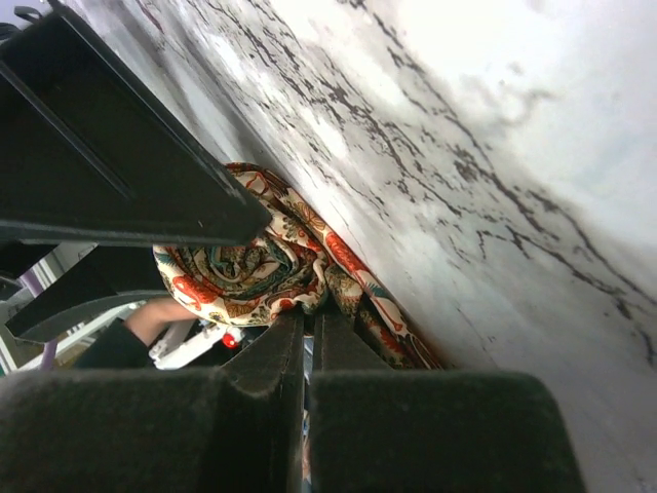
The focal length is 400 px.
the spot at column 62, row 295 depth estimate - 6.3 in
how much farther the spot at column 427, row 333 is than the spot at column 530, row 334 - 1.5 in
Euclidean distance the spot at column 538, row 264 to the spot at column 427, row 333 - 2.1 in
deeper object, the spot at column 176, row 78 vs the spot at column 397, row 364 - the spot at column 176, row 78
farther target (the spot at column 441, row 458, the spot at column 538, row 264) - the spot at column 538, row 264
